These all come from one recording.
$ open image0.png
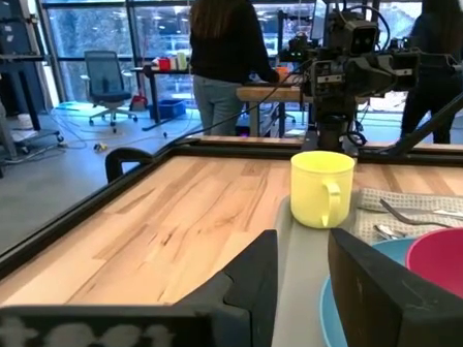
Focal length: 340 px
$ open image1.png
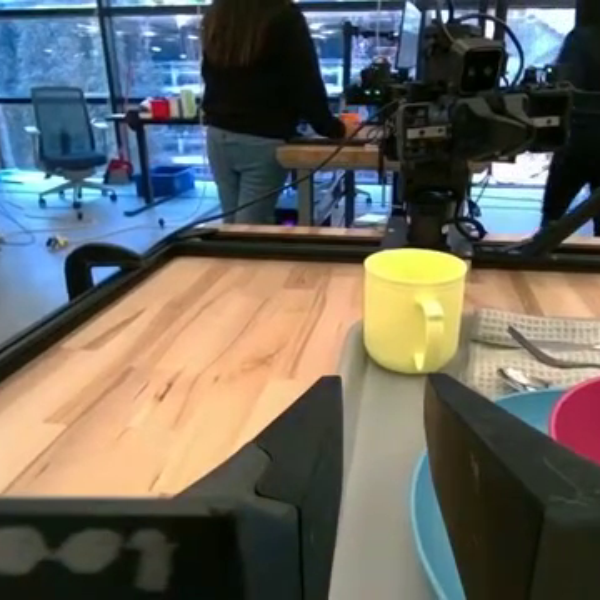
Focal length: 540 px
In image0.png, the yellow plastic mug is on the right.
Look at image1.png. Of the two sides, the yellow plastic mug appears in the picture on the right.
